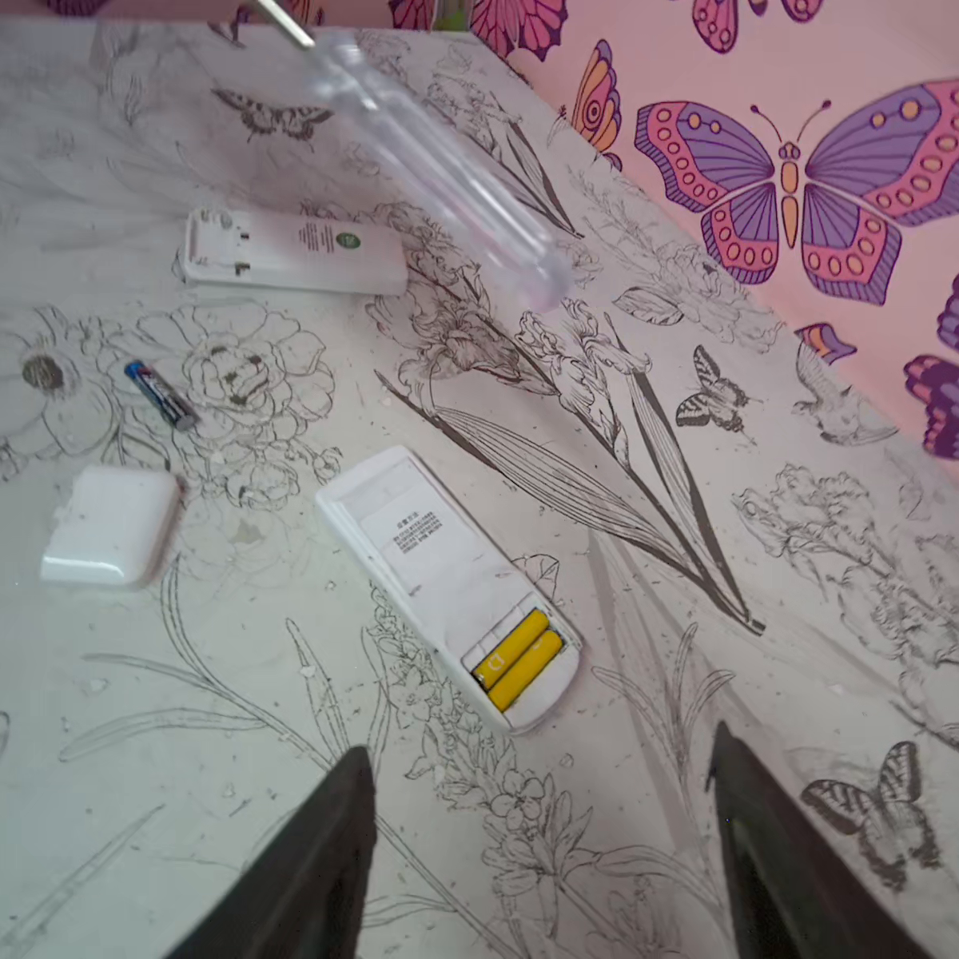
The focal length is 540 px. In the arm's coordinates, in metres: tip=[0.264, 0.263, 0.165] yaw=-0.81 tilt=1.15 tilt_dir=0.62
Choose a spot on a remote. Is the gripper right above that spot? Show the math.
Remote: pixel (431, 564)
Going straight down, the gripper lands at: (421, 856)
Error right in the image ≈ -0.011 m
Error up in the image ≈ 0.109 m
Image right, in the arm's axes = (cos(yaw), sin(yaw)) = (cos(-0.81), sin(-0.81)) = (0.689, -0.724)
Image up, in the arm's axes = (-sin(yaw), cos(yaw)) = (0.724, 0.689)
Move = error right · image right + error up · image up = -0.011 · (0.689, -0.724) + 0.109 · (0.724, 0.689) = (0.071, 0.083) m
Goal = tip + move = (0.264, 0.263) + (0.071, 0.083) = (0.335, 0.346) m
Distance to move = √(0.071² + 0.083²) = 0.109 m
Lined up (within 0.02 m)? 0.109 ≥ 0.02, so no
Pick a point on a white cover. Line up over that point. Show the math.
White cover: pixel (112, 528)
Going straight down, the gripper lands at: (421, 856)
Error right in the image ≈ -0.145 m
Error up in the image ≈ 0.105 m
Image right, in the arm's axes = (cos(yaw), sin(yaw)) = (cos(-0.81), sin(-0.81)) = (0.689, -0.724)
Image up, in the arm's axes = (-sin(yaw), cos(yaw)) = (0.724, 0.689)
Move = error right · image right + error up · image up = -0.145 · (0.689, -0.724) + 0.105 · (0.724, 0.689) = (-0.024, 0.177) m
Goal = tip + move = (0.264, 0.263) + (-0.024, 0.177) = (0.240, 0.440) m
Distance to move = √((-0.024)² + 0.177²) = 0.179 m
Lined up already (within 0.02 m)? 0.179 ≥ 0.02, so no
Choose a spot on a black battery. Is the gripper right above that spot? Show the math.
Black battery: pixel (161, 394)
Going straight down, the gripper lands at: (421, 856)
Error right in the image ≈ -0.154 m
Error up in the image ≈ 0.179 m
Image right, in the arm's axes = (cos(yaw), sin(yaw)) = (cos(-0.81), sin(-0.81)) = (0.689, -0.724)
Image up, in the arm's axes = (-sin(yaw), cos(yaw)) = (0.724, 0.689)
Move = error right · image right + error up · image up = -0.154 · (0.689, -0.724) + 0.179 · (0.724, 0.689) = (0.023, 0.235) m
Goal = tip + move = (0.264, 0.263) + (0.023, 0.235) = (0.287, 0.498) m
Distance to move = √(0.023² + 0.235²) = 0.236 m
Lined up (within 0.02 m)? 0.236 ≥ 0.02, so no
